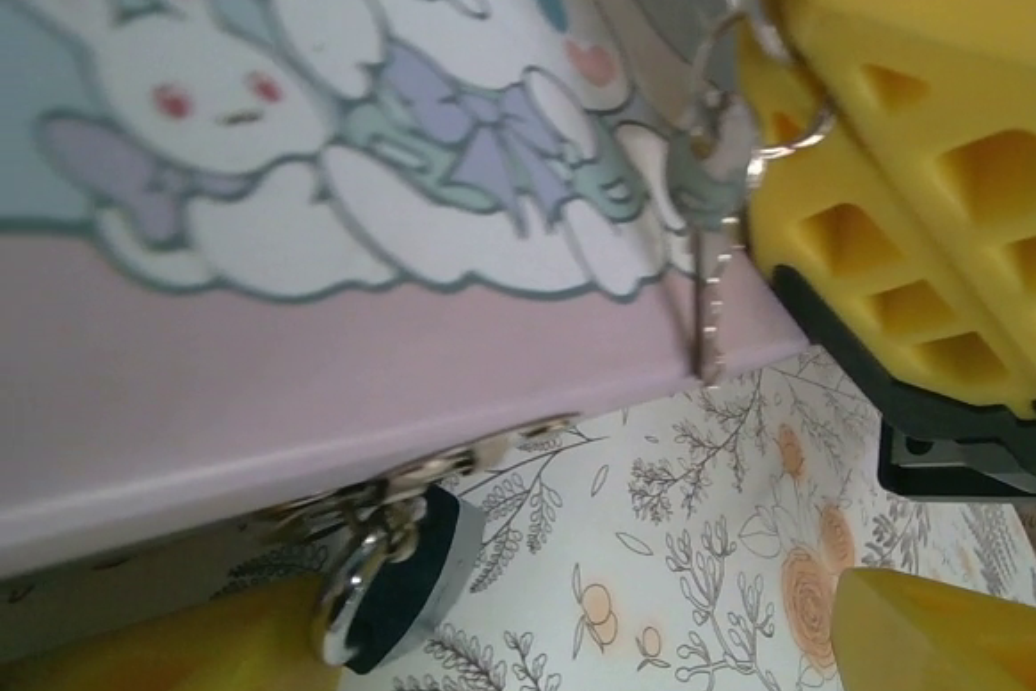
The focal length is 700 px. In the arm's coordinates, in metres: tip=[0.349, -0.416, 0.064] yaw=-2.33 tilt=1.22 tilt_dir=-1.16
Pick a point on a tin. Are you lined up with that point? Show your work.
Tin: pixel (358, 364)
Spot straight below the gripper: (402, 647)
Offset right in the image: about -0.054 m
Offset up in the image: about -0.001 m
Image right, in the arm's axes = (cos(yaw), sin(yaw)) = (cos(-2.33), sin(-2.33)) = (-0.688, -0.725)
Image up, in the arm's axes = (-sin(yaw), cos(yaw)) = (0.725, -0.688)
Move = offset right * image right + offset up * image up = -0.054 * (-0.688, -0.725) + (-0.001) * (0.725, -0.688) = (0.036, 0.040) m
Target = tip + move = (0.349, -0.416) + (0.036, 0.040) = (0.385, -0.376) m
Length of the move = sqrt(0.036^2 + 0.040^2) = 0.054 m
Lined up (within 0.02 m)? 0.054 >= 0.02, so no
